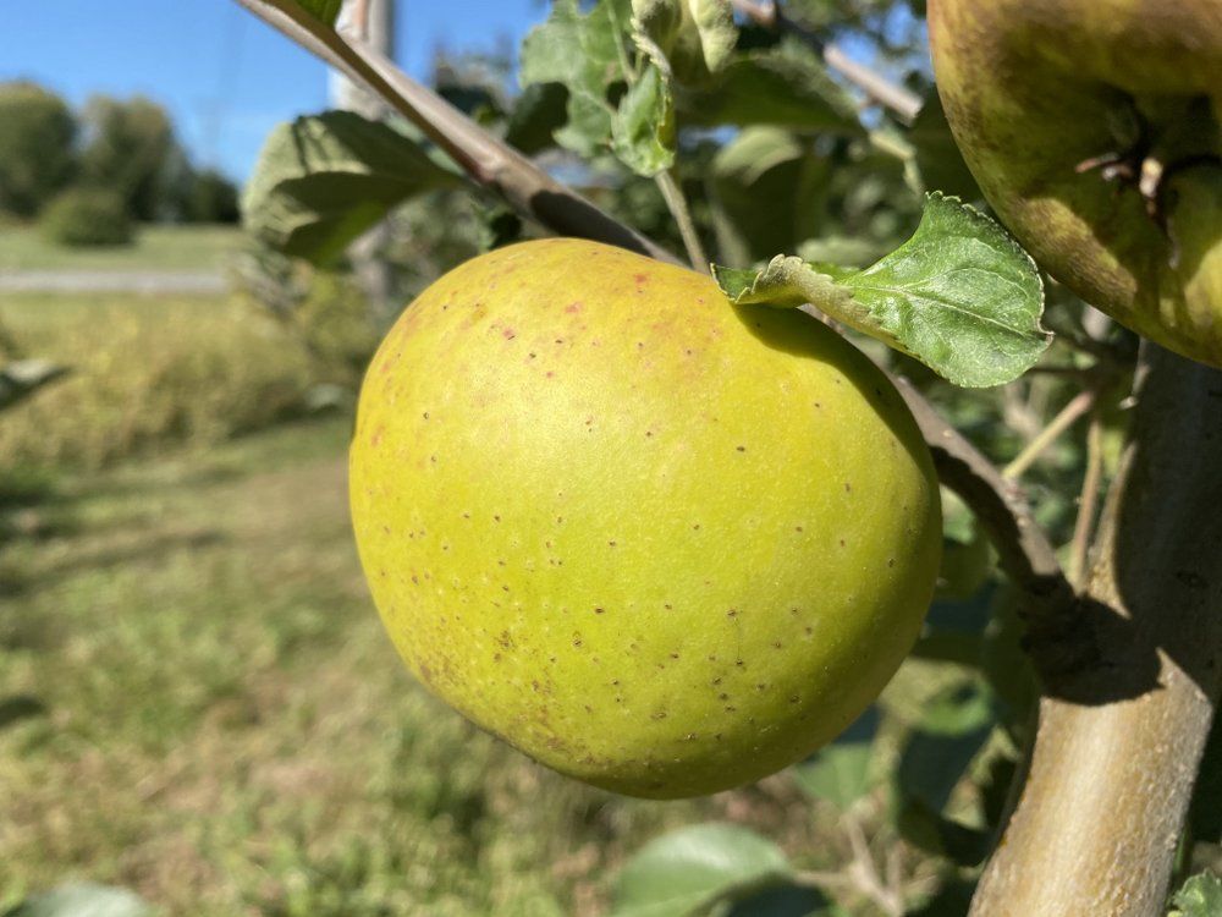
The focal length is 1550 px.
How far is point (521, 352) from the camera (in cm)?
20.9
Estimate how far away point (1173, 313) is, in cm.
17.0
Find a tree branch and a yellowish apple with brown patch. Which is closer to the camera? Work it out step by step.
Tree branch: pixel (1005, 536), depth ~ 22.6 cm
Yellowish apple with brown patch: pixel (639, 519), depth ~ 20.1 cm
Depths: 20.1 < 22.6
Answer: yellowish apple with brown patch
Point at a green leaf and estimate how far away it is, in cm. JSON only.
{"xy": [926, 296], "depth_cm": 19.5}
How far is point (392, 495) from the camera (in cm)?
21.9
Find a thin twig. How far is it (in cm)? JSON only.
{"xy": [1088, 501], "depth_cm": 25.6}
